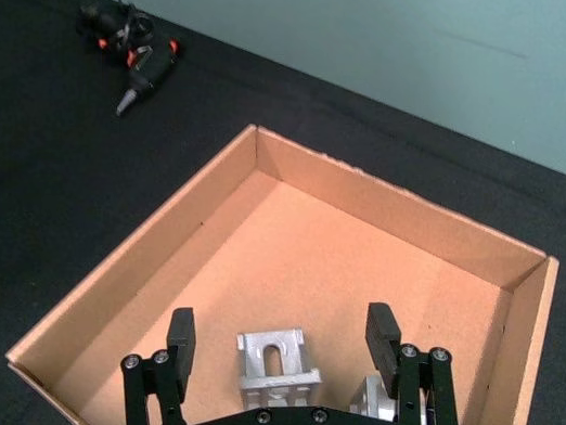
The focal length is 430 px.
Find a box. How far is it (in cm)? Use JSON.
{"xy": [282, 237], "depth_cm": 28.4}
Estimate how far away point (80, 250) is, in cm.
27.7
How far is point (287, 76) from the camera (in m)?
0.416
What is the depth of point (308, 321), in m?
0.244
